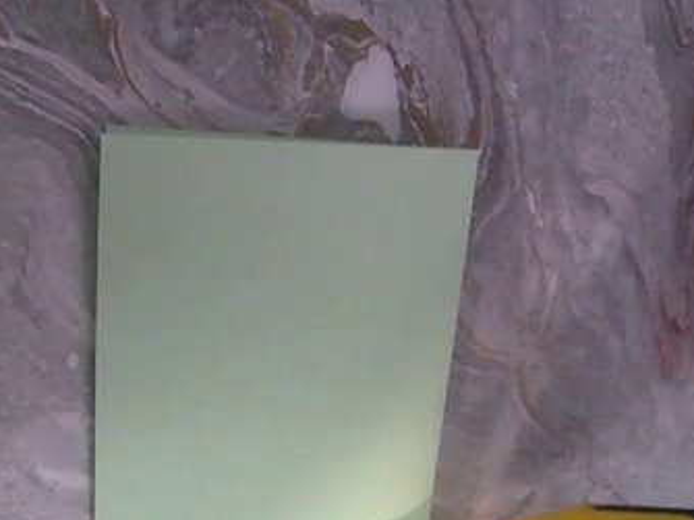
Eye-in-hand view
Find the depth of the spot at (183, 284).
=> 147 millimetres
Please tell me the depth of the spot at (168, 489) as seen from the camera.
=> 150 millimetres
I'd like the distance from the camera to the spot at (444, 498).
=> 228 millimetres
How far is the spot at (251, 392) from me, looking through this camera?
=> 163 millimetres
